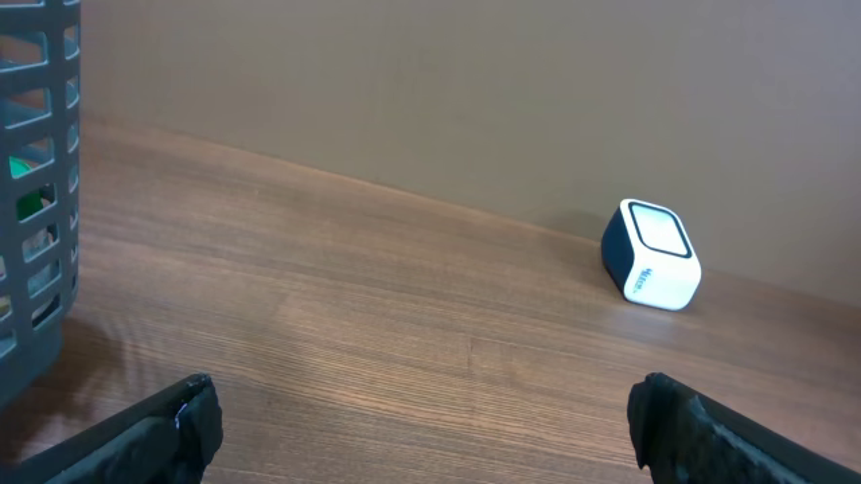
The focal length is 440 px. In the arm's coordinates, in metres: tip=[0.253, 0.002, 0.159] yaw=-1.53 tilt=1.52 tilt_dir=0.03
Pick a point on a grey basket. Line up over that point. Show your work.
Grey basket: pixel (41, 24)
Where the gripper would land: below the picture
Error right in the picture: about -0.173 m
Error up in the picture: about 0.134 m
Picture right, in the arm's axes = (cos(yaw), sin(yaw)) = (cos(-1.53), sin(-1.53)) = (0.041, -0.999)
Picture up, in the arm's axes = (-sin(yaw), cos(yaw)) = (0.999, 0.041)
Move = error right * picture right + error up * picture up = -0.173 * (0.041, -0.999) + 0.134 * (0.999, 0.041) = (0.127, 0.178) m
New position = tip + move = (0.253, 0.002) + (0.127, 0.178) = (0.380, 0.180) m
Length of the move = sqrt(0.127^2 + 0.178^2) = 0.219 m
Already lined up (within 0.02 m)? 0.219 >= 0.02, so no
